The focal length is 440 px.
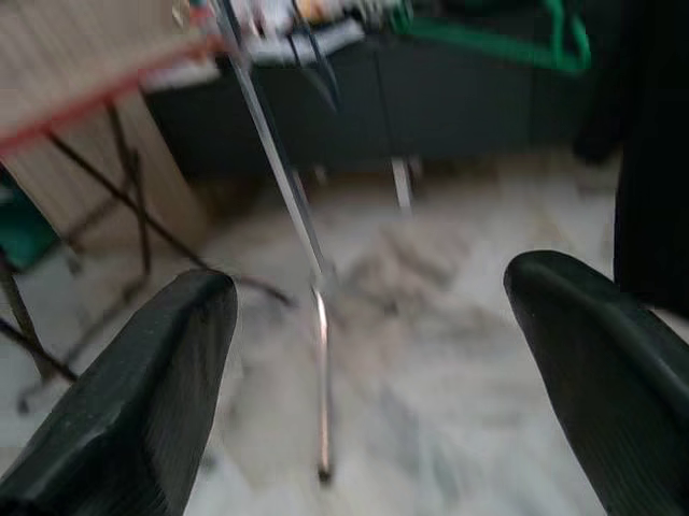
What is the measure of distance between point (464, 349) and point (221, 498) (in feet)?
1.867

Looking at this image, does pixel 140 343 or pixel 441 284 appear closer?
pixel 140 343

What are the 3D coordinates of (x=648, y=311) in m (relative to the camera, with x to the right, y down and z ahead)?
(0.049, 0.009, 0.071)

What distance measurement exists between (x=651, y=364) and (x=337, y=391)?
92.2 cm

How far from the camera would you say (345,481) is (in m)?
0.797

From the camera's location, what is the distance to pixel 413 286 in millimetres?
1153

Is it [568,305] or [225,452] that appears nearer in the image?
[568,305]

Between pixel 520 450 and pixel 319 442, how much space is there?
1.225 ft

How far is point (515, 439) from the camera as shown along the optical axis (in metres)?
0.793

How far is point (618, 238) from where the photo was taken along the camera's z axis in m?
0.706

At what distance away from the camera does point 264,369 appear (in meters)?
1.030

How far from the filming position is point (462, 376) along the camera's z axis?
907 mm

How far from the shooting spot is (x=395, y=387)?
3.019 feet

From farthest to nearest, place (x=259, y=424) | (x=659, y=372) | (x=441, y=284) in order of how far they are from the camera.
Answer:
(x=441, y=284)
(x=259, y=424)
(x=659, y=372)

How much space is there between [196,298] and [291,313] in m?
1.099

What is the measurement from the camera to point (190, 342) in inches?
2.87

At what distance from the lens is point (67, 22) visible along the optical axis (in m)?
1.171

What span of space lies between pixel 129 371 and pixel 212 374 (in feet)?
0.089

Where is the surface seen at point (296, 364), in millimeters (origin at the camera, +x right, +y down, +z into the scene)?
(-117, 252, 1022)

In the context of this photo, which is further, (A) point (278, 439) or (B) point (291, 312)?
(B) point (291, 312)

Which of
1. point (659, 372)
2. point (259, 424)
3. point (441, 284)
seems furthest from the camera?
point (441, 284)

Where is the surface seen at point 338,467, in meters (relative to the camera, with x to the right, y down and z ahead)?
(-0.015, 0.394, 0.818)

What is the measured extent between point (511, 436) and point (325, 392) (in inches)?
13.99
